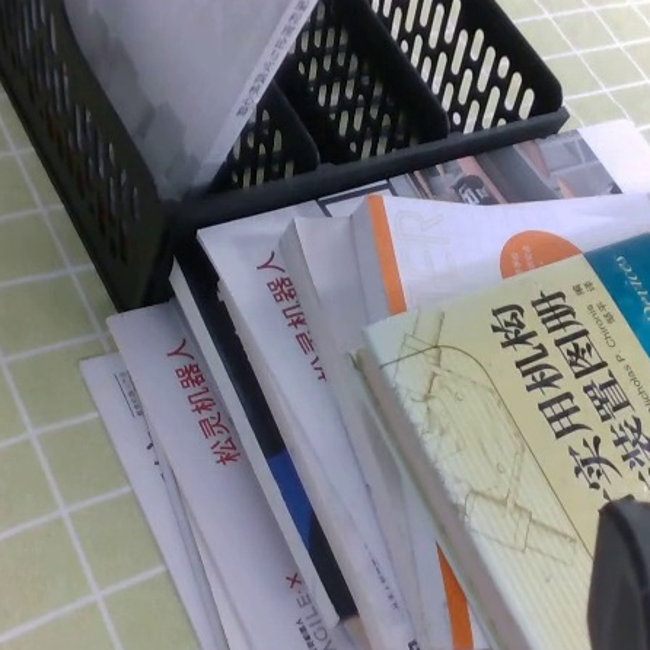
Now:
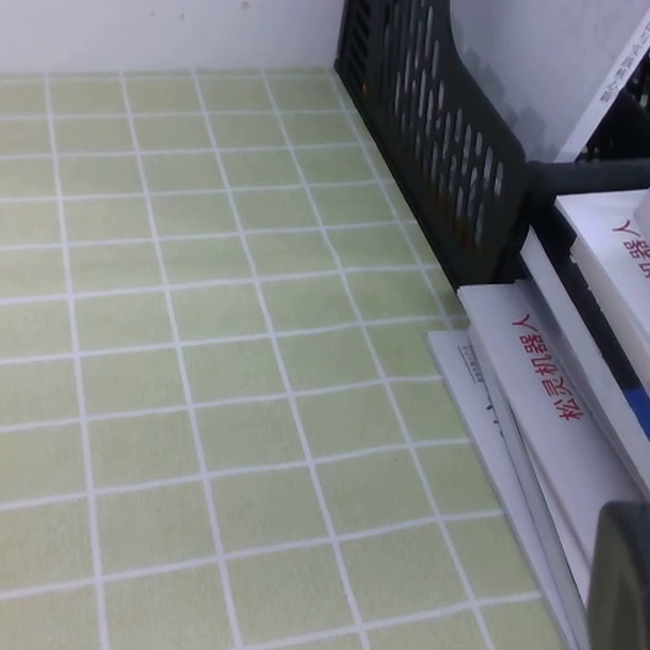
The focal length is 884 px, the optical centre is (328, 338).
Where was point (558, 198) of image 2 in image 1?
[199, 233]
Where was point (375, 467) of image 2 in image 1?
[25, 546]
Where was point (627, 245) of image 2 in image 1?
[271, 286]
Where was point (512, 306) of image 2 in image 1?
[167, 333]
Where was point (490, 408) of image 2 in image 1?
[150, 447]
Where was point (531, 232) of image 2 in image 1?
[176, 264]
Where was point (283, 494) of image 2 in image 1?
out of view
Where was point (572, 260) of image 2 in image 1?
[218, 297]
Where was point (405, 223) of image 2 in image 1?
[50, 210]
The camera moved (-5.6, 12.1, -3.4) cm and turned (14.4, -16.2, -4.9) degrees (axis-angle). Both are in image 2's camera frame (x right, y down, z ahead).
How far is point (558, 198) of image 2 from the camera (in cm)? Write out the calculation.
In image 1: (199, 233)
Lens distortion: small
Corrected for the turn = (199, 233) rotated by (-14.4, 16.2, 4.9) degrees = (451, 458)
Parallax in y = 458 - 198 = 260 px
Pixels from centre = 458 - 338 = 120 px
Depth = (focal length · move down - pixels from centre · move ahead) / parallax = (884 · 12.1 - 120 · (-3.4)) / 260 = (10696.4 - (-408)) / 260 = 11104.4 / 260 = 42.7 cm
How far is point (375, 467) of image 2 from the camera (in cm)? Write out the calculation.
In image 1: (25, 546)
Lens distortion: small
Corrected for the turn = (25, 546) rotated by (-14.4, 16.2, 4.9) degrees = (245, 763)
Parallax in y = 763 - 467 = 296 px
Pixels from centre = 763 - 338 = 425 px
Depth = (focal length · move down - pixels from centre · move ahead) / parallax = (884 · 12.1 - 425 · (-3.4)) / 296 = (10696.4 - (-1445)) / 296 = 12141.4 / 296 = 41.0 cm
